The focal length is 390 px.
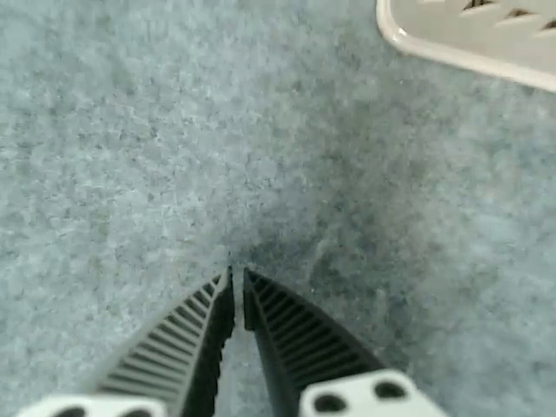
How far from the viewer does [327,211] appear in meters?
0.17

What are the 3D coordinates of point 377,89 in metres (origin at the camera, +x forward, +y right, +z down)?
(0.169, 0.044, -0.053)

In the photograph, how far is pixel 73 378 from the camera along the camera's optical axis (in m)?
0.17

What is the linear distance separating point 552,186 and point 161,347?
156mm

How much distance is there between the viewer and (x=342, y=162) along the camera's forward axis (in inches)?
6.59

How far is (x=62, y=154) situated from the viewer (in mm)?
183

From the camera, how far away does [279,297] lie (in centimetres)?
11.6

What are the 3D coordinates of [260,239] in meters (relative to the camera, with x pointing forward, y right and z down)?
(0.167, -0.006, 0.011)

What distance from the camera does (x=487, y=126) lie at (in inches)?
6.37

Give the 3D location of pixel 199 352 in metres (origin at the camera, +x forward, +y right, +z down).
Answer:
(0.091, -0.018, 0.032)

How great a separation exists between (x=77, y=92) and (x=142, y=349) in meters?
0.15

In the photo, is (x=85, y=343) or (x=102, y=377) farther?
(x=85, y=343)

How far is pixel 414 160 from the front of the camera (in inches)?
6.44

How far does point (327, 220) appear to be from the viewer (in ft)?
0.54

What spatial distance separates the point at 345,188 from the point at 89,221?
0.12 metres

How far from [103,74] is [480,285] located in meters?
0.19

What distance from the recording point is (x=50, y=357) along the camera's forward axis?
16.9cm

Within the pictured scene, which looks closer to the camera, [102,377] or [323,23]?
[102,377]

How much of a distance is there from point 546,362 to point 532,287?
28 mm

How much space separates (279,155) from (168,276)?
0.07 meters
